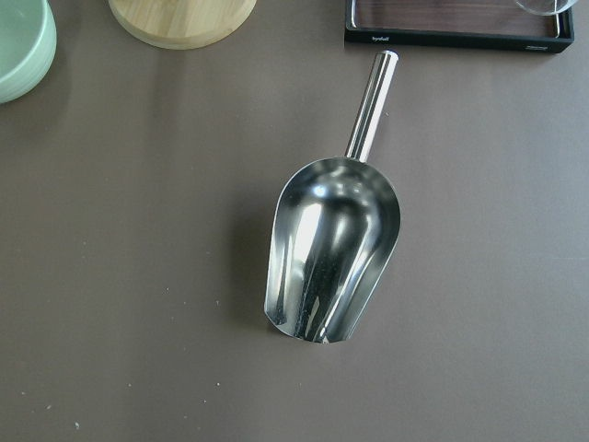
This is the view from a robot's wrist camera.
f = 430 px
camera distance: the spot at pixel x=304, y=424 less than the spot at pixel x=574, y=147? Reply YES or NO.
YES
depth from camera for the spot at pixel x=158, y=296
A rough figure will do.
353 millimetres
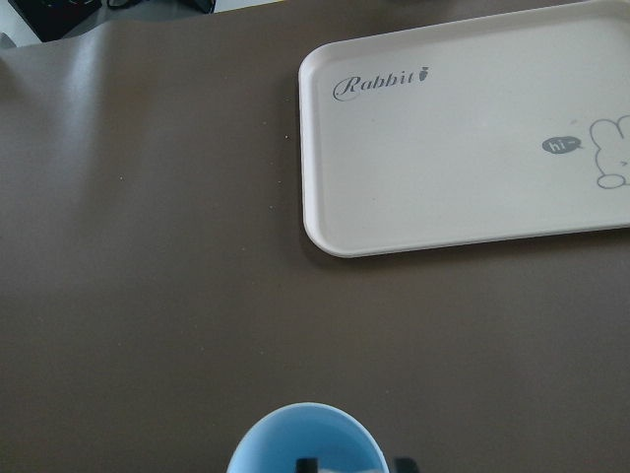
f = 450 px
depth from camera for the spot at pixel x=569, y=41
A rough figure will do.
397 millimetres
